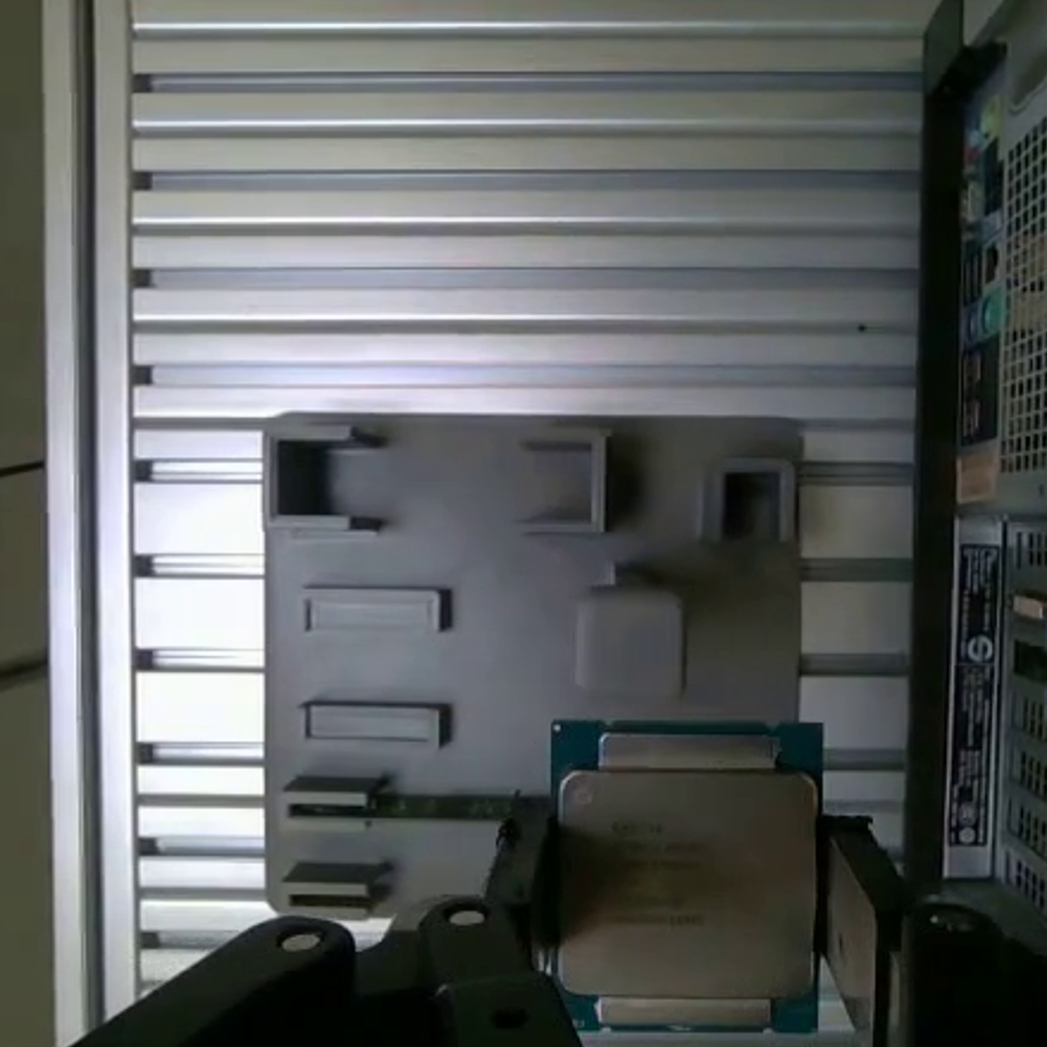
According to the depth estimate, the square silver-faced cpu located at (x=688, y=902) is 15.6 centimeters from the camera.
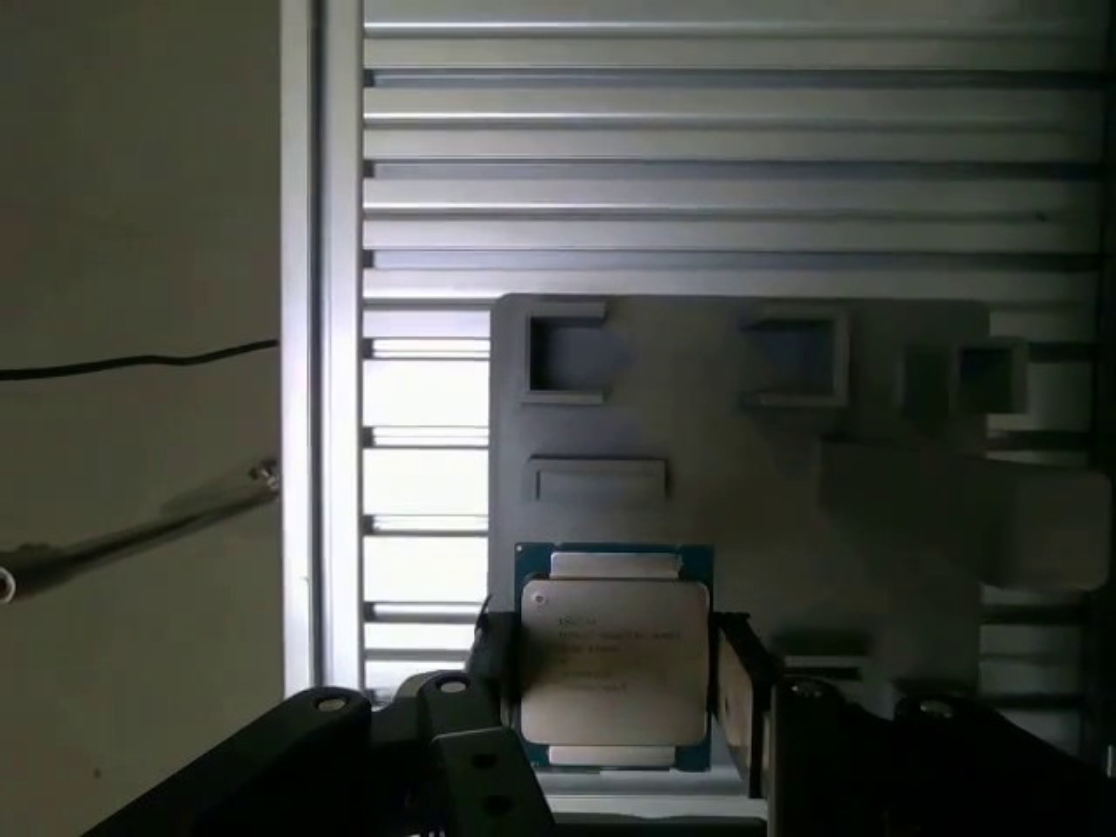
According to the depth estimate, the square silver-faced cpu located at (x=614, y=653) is 15.4 centimeters from the camera.
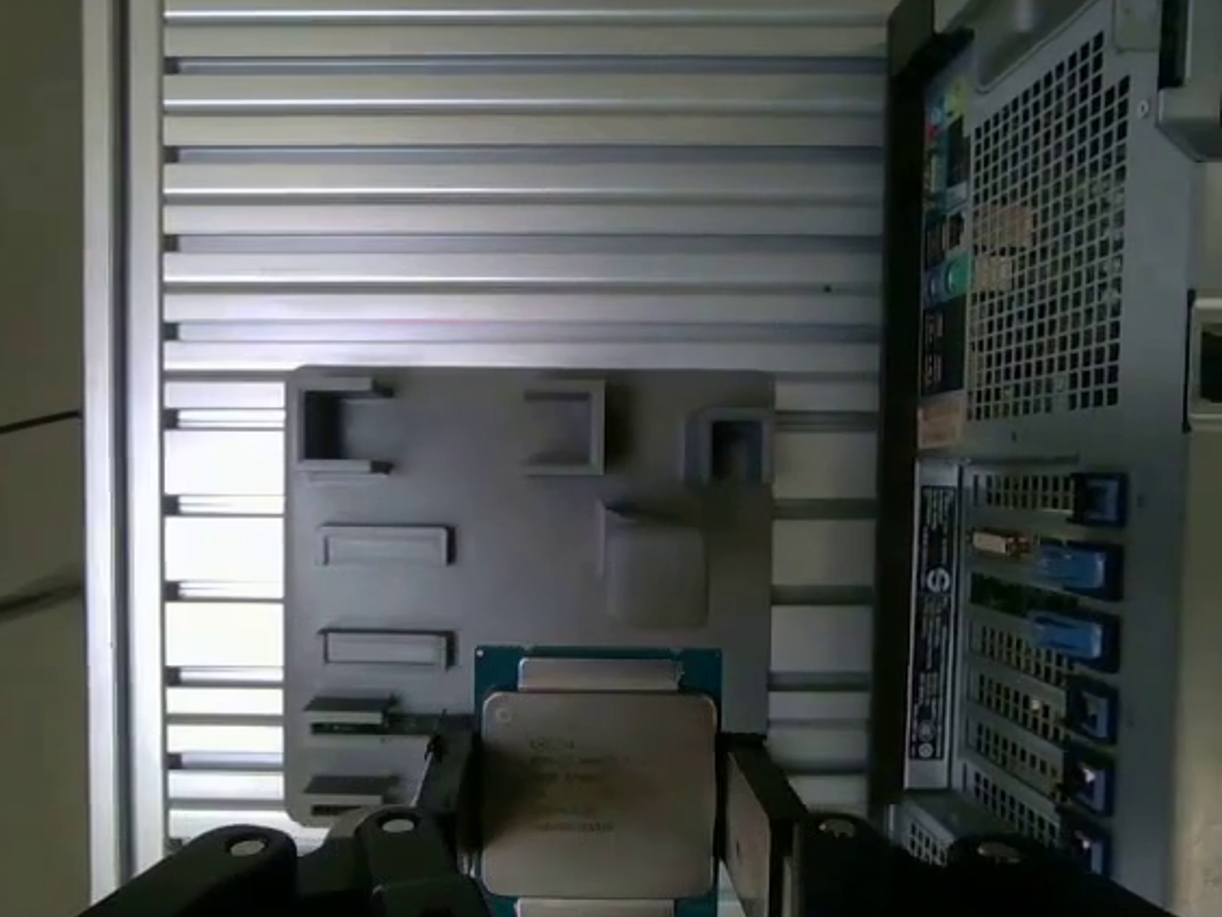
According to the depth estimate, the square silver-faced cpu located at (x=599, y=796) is 15.6 centimeters from the camera.
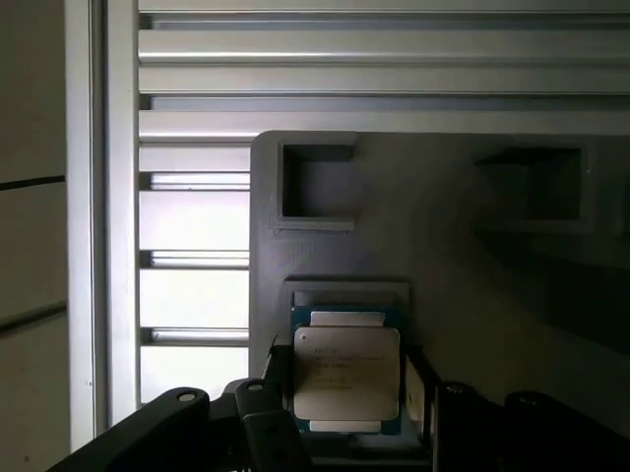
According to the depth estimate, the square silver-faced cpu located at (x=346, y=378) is 15.5 centimeters from the camera.
